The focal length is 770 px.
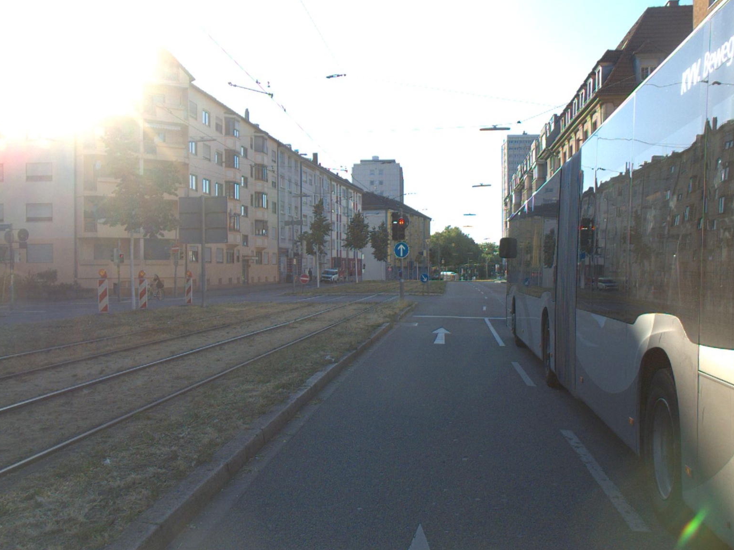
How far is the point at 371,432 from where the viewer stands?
7.37 meters

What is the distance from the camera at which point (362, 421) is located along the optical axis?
793 cm

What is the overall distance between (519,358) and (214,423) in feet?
26.3

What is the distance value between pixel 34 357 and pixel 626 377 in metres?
11.2

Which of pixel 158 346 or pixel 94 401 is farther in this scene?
pixel 158 346

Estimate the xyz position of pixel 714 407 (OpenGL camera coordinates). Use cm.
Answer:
(176, -64, -390)

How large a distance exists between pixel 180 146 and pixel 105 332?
41.0 metres

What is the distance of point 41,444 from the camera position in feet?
22.2

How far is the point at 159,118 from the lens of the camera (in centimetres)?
5697

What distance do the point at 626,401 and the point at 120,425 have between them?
4.62 m

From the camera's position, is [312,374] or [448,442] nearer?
[448,442]

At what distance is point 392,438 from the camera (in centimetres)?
721

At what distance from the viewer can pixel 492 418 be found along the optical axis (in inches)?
319

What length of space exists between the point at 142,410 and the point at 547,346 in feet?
19.2

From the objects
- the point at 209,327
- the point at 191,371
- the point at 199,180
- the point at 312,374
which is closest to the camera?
the point at 312,374

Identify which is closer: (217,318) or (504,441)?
(504,441)

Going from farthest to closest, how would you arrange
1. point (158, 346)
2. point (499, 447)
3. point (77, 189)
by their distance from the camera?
1. point (77, 189)
2. point (158, 346)
3. point (499, 447)

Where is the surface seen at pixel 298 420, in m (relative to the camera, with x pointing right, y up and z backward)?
(-0.69, -1.40, -7.82)

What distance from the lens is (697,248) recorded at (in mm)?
4167

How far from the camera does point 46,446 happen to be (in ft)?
21.7

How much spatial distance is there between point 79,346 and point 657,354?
13178 mm

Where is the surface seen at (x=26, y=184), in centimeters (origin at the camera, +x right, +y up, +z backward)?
(-2442, 620, -5547)

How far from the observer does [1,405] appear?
28.4ft
